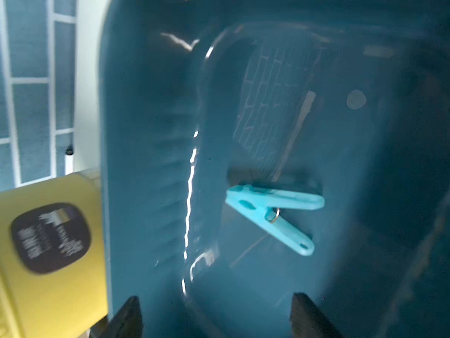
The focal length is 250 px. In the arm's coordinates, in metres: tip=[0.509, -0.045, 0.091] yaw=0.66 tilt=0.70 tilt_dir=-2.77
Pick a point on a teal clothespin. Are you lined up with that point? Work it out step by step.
Teal clothespin: at (274, 214)
Spot straight below the gripper: (284, 231)
Error right in the image ≈ -0.009 m
Error up in the image ≈ 0.007 m
Image right, in the arm's axes = (cos(yaw), sin(yaw)) = (cos(0.66), sin(0.66)) = (0.790, 0.613)
Image up, in the arm's axes = (-sin(yaw), cos(yaw)) = (-0.613, 0.790)
Move = error right * image right + error up * image up = -0.009 * (0.790, 0.613) + 0.007 * (-0.613, 0.790) = (-0.011, 0.000) m
New position = tip + move = (0.509, -0.045) + (-0.011, 0.000) = (0.498, -0.045) m
Length of the move = sqrt((-0.011)^2 + 0.000^2) = 0.011 m
Lined up (within 0.02 m)? 0.011 < 0.02, so yes
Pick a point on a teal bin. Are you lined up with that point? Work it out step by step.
Teal bin: at (144, 122)
Spot straight below the gripper: (284, 231)
Error right in the image ≈ -0.073 m
Error up in the image ≈ 0.055 m
Image right, in the arm's axes = (cos(yaw), sin(yaw)) = (cos(0.66), sin(0.66)) = (0.790, 0.613)
Image up, in the arm's axes = (-sin(yaw), cos(yaw)) = (-0.613, 0.790)
Move = error right * image right + error up * image up = -0.073 * (0.790, 0.613) + 0.055 * (-0.613, 0.790) = (-0.091, -0.001) m
New position = tip + move = (0.509, -0.045) + (-0.091, -0.001) = (0.418, -0.046) m
Length of the move = sqrt((-0.091)^2 + (-0.001)^2) = 0.091 m
Lined up (within 0.02 m)? 0.091 >= 0.02, so no
